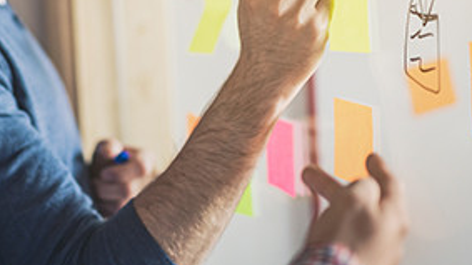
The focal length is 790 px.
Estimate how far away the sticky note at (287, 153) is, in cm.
110.0
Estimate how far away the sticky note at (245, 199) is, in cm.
116.7
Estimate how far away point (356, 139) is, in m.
0.989
